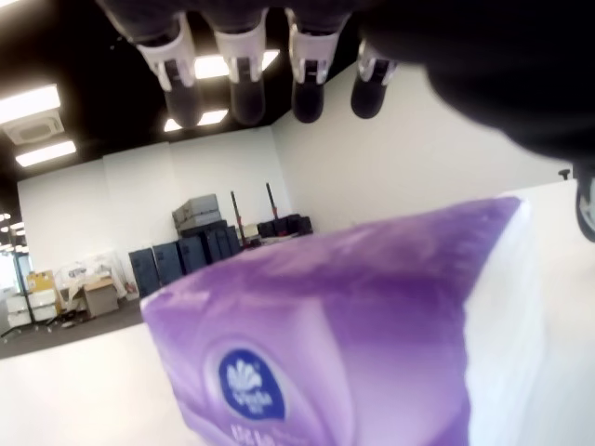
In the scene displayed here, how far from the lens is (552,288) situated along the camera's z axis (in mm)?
191

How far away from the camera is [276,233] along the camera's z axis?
6.194 meters

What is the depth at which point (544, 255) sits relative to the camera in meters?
0.259

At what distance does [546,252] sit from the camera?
0.870 ft

